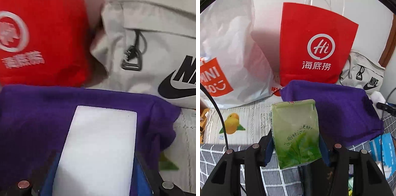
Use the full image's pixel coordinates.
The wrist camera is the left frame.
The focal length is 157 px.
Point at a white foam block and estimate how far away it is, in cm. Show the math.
Location: (97, 165)
Opposite edges: (61, 154), (132, 166)
Size in pixels = sqrt((132 - 61)**2 + (166 - 154)**2) = 72 px
Actual size ~ 5.1 cm
Depth = focal length * actual size / size in pixels = 157 * 5.1 / 72 = 11.1 cm
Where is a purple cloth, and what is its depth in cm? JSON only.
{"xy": [31, 125], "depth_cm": 27.3}
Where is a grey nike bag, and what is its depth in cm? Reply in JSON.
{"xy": [180, 51], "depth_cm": 18.2}
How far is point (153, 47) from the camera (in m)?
0.20
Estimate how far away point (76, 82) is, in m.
0.30
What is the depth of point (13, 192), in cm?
6.3
